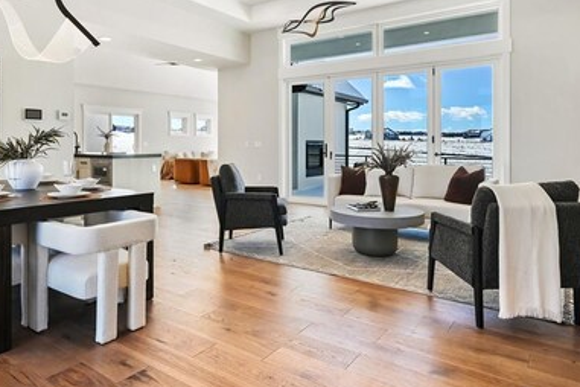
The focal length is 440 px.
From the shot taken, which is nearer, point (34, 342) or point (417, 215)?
point (34, 342)

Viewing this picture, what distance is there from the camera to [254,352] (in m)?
2.25

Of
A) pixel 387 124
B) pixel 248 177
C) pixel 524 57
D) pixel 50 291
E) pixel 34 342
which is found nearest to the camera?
pixel 34 342

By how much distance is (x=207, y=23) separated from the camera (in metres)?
7.26

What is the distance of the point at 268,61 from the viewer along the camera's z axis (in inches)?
319

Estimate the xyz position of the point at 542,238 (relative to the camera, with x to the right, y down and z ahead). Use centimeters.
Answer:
(141, 25, 263)

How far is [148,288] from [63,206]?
86 centimetres

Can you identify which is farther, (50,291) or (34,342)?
(50,291)

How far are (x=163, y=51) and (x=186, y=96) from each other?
687 cm

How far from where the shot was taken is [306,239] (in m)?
4.92

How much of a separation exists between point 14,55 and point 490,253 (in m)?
5.00

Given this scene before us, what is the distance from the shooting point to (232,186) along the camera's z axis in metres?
4.58

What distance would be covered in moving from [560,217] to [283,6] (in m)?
5.84

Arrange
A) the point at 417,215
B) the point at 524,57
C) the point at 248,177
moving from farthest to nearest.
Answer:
the point at 248,177
the point at 524,57
the point at 417,215

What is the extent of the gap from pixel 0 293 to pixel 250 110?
21.9ft

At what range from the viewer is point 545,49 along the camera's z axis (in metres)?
5.91

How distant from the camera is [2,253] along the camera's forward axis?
2.08 m

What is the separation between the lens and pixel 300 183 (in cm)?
824

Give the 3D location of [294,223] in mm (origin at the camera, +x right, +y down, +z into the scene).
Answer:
(34, 401, 5934)

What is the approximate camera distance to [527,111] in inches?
239

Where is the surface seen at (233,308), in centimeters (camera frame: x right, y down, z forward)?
(-38, 76, 285)

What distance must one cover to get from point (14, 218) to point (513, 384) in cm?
251

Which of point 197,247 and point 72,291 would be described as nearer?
point 72,291
